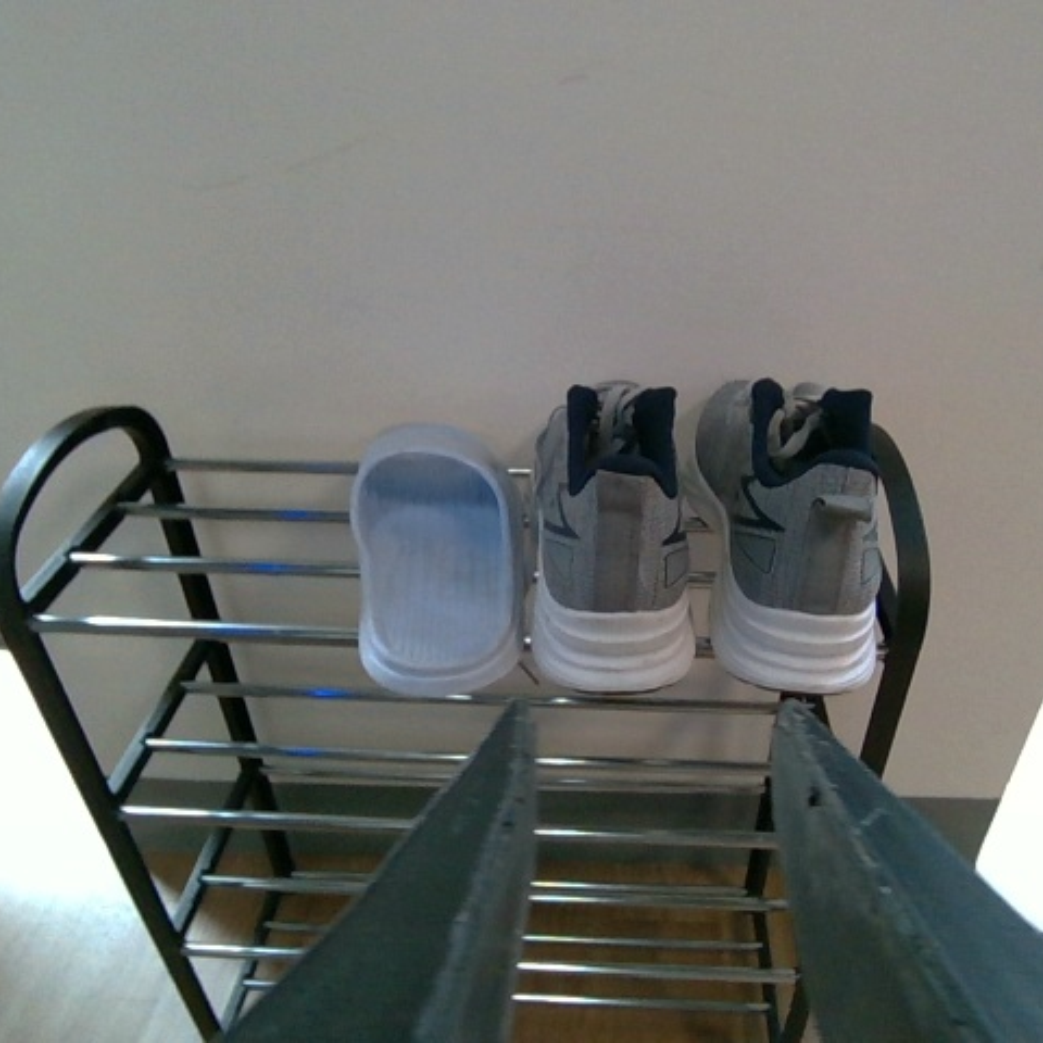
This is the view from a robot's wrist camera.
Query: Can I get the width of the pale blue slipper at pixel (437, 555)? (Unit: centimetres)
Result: Approximately 8.7 centimetres.
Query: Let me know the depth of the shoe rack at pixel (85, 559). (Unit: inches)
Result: Approximately 19.8 inches.
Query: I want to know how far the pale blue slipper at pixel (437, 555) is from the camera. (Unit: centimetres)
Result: Approximately 47.8 centimetres.
